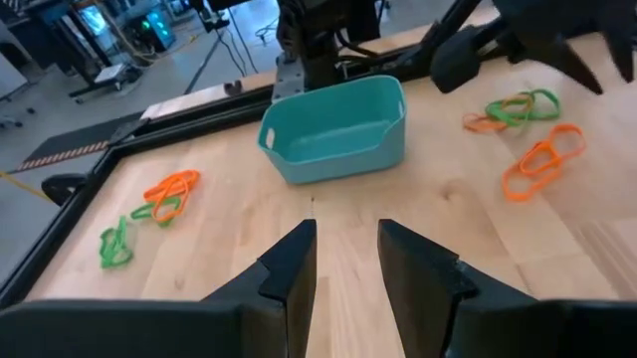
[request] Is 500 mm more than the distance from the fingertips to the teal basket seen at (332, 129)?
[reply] Yes.
